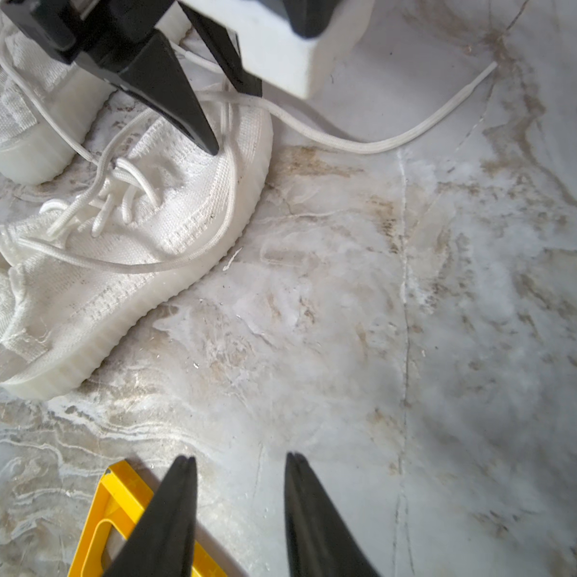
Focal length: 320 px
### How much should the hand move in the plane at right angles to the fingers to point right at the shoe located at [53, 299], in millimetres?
left 103 and up 4

